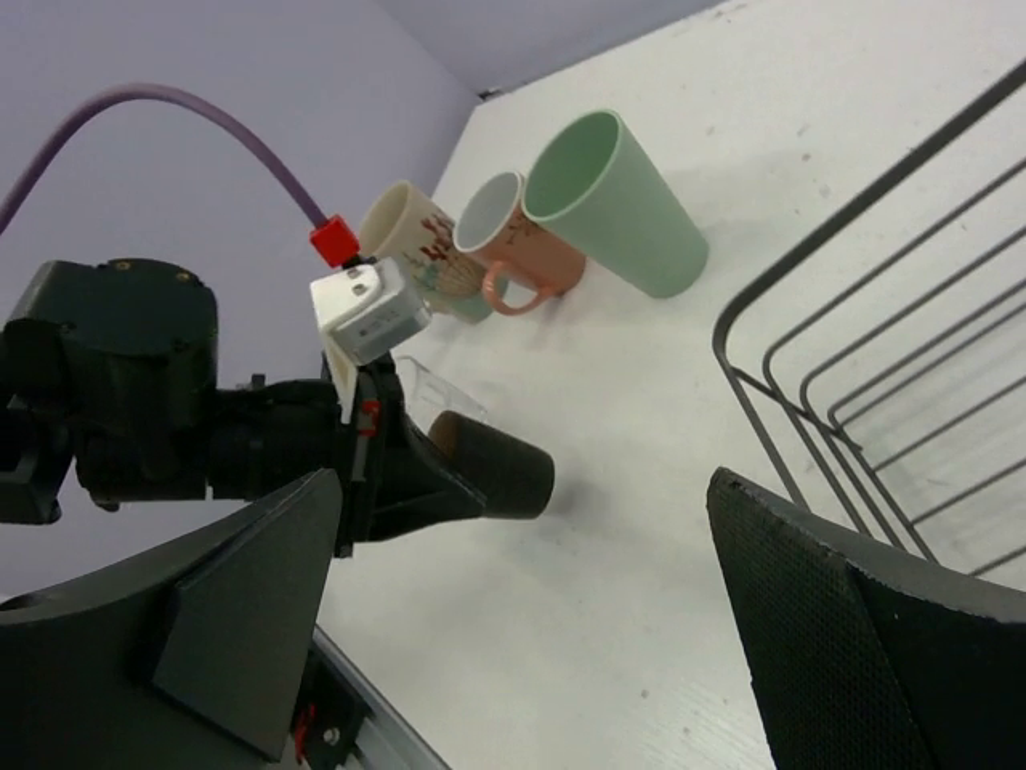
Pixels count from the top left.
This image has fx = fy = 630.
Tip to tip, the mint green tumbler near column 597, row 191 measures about 141 mm.
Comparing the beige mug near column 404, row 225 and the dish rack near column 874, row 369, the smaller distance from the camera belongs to the dish rack.
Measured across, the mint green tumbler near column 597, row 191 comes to 74 mm.
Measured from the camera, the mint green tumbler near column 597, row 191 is 385 mm away.
